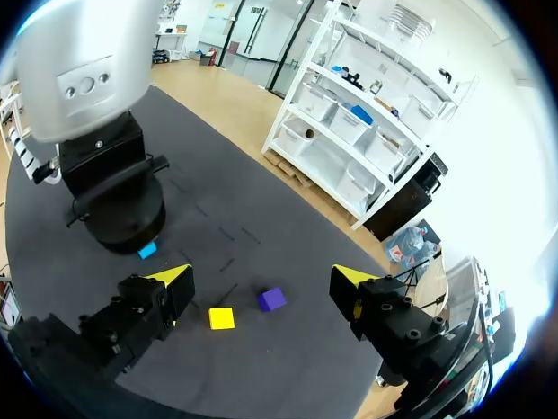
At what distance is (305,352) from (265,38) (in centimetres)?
376.2

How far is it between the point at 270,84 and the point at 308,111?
206.3cm

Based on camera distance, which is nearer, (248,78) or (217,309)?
(217,309)

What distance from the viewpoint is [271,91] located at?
2.895m

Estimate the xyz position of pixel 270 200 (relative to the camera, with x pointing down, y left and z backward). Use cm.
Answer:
(-2.1, 1.8, -42.5)

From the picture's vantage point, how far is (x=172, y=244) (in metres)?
0.276

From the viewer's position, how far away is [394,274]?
146.9 cm

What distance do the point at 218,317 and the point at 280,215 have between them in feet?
0.818

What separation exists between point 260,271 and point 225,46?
13.189ft

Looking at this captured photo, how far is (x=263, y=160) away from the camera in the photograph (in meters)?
1.669

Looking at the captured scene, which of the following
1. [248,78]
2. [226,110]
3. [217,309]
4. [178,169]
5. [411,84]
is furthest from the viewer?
[248,78]

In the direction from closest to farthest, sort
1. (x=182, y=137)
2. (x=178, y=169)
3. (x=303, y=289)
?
(x=303, y=289), (x=178, y=169), (x=182, y=137)

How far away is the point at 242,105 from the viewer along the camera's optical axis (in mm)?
2156

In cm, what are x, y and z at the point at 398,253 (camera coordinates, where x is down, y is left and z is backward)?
(40.8, -109.7, -146.3)

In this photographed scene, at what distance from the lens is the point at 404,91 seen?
1127 millimetres

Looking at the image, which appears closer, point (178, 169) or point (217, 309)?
point (217, 309)

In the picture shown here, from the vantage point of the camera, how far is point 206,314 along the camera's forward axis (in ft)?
0.774

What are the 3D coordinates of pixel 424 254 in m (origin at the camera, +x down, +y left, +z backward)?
(0.418, -1.301, -1.294)

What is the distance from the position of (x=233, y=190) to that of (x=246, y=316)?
0.255 metres

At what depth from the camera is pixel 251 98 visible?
7.899ft

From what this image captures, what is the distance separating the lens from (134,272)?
0.218m

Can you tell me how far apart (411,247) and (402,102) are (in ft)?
4.118

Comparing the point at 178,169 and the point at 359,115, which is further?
the point at 359,115
